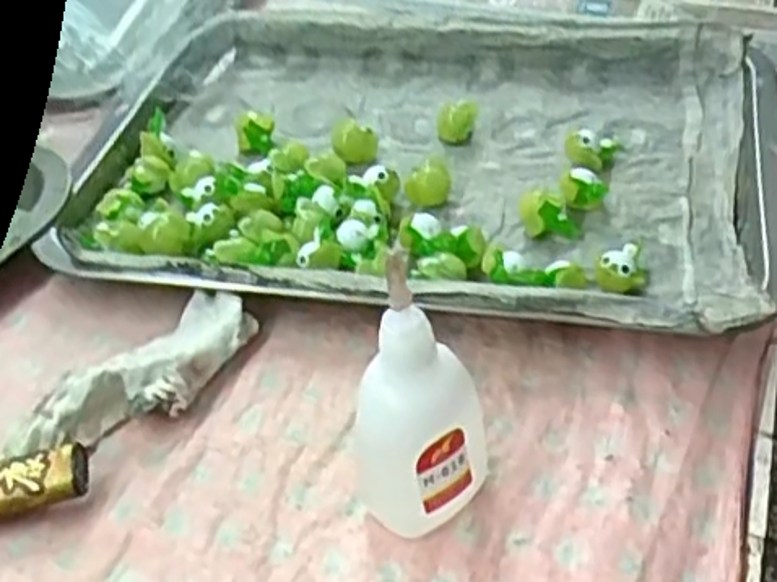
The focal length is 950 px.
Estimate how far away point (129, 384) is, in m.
0.337
